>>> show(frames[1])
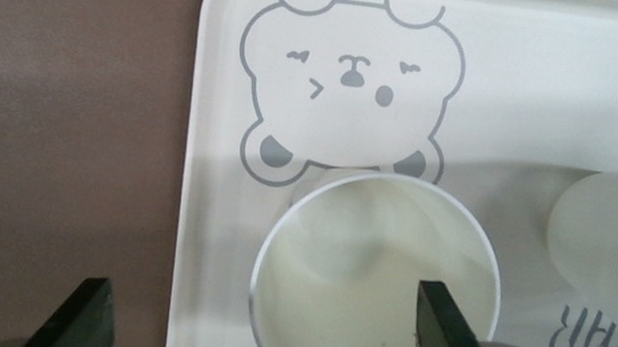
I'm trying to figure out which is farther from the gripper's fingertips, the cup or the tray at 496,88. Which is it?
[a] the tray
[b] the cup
a
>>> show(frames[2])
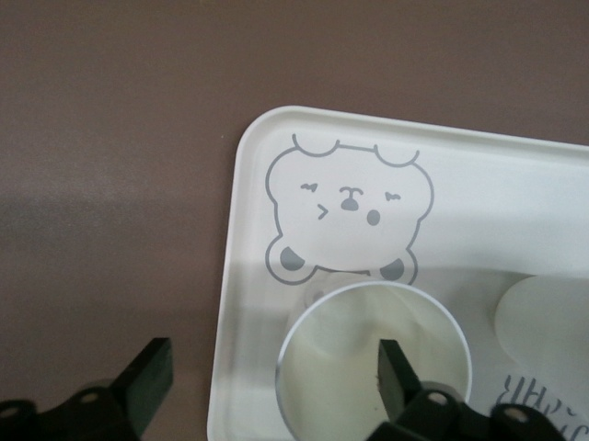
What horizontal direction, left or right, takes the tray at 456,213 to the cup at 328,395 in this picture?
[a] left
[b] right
a
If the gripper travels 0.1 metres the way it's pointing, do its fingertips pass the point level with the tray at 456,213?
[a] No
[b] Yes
b
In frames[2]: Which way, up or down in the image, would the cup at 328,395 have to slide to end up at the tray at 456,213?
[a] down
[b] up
b
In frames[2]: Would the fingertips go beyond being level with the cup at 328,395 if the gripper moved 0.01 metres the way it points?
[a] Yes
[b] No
b
